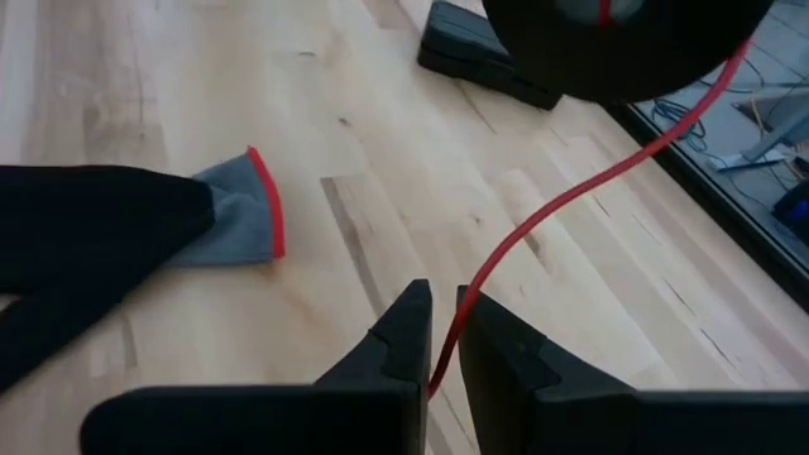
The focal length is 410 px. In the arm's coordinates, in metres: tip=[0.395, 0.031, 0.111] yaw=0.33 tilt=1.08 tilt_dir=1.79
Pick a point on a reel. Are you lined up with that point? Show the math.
Reel: at (621, 46)
Where the gripper would land if lowered vertically: (376, 422)
Offset right in the image ≈ 0.032 m
Offset up in the image ≈ 0.043 m
Image right, in the arm's axes = (cos(yaw), sin(yaw)) = (cos(0.33), sin(0.33)) = (0.946, 0.324)
Image up, in the arm's axes = (-sin(yaw), cos(yaw)) = (-0.324, 0.946)
Move = offset right · image right + offset up · image up = 0.032 · (0.946, 0.324) + 0.043 · (-0.324, 0.946) = (0.016, 0.051) m
Target = tip + move = (0.395, 0.031) + (0.016, 0.051) = (0.411, 0.082) m
Distance to move = √(0.016² + 0.051²) = 0.053 m
Lined up (within 0.02 m)? 0.053 ≥ 0.02, so no
